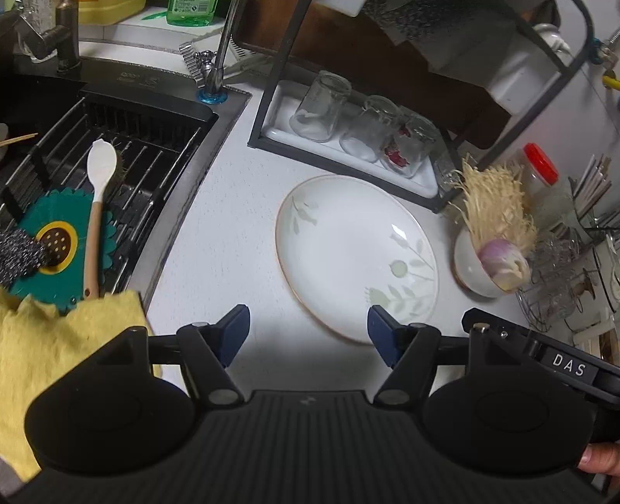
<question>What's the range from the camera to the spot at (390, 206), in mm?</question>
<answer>approx. 327 millimeters</answer>
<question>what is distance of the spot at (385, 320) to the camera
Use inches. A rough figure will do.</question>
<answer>approx. 5 inches</answer>
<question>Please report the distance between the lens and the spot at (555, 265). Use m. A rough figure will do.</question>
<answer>approx. 0.36 meters</answer>
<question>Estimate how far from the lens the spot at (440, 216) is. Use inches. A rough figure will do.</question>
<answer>approx. 16 inches</answer>
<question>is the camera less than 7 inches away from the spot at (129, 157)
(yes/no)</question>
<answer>no</answer>
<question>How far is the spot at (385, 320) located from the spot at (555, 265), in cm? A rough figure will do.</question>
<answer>approx. 46 centimeters</answer>
